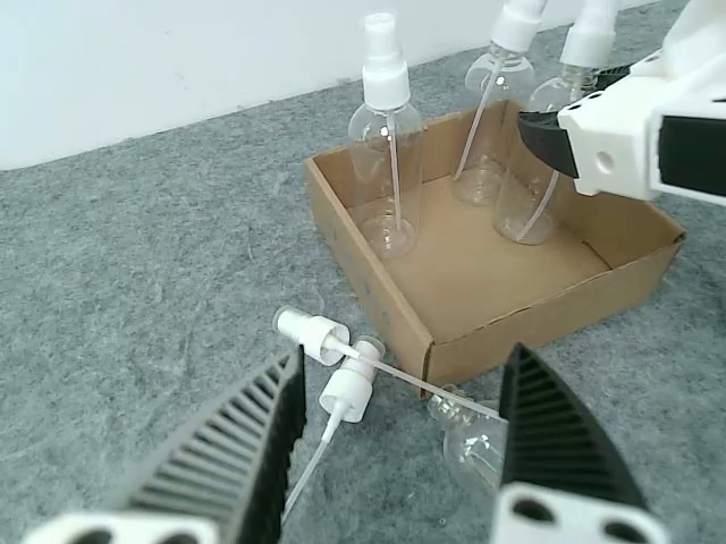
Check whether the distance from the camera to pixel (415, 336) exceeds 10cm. yes
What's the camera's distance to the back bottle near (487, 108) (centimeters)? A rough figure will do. 31cm
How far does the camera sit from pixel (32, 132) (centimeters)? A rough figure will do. 41cm
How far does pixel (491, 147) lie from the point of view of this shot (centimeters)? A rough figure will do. 34cm
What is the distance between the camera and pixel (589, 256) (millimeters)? 316mm
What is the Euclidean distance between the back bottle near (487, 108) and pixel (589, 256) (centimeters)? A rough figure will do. 11cm
